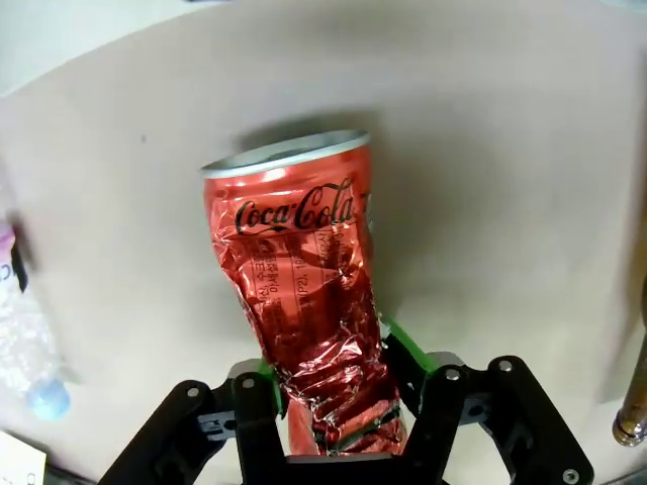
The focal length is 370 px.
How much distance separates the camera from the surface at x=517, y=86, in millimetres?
111
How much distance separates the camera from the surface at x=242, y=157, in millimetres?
105
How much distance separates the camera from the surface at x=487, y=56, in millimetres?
109
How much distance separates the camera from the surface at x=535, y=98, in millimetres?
112
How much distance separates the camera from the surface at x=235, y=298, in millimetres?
161
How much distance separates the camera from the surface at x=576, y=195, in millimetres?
124
